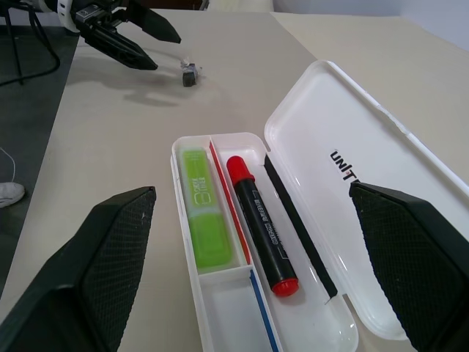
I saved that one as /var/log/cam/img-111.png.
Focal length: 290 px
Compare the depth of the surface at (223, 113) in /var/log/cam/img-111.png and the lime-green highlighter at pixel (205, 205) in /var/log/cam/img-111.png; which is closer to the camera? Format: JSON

{"result": "lime-green highlighter at pixel (205, 205) in /var/log/cam/img-111.png"}

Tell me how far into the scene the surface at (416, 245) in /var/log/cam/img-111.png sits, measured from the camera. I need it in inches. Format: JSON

{"result_in": 2.7}

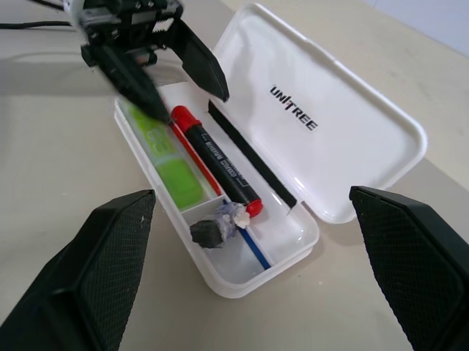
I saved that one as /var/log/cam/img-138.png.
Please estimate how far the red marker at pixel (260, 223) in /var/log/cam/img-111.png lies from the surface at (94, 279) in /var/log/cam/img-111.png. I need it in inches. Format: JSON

{"result_in": 6.7}

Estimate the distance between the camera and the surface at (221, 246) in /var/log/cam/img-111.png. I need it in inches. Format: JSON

{"result_in": 8.0}

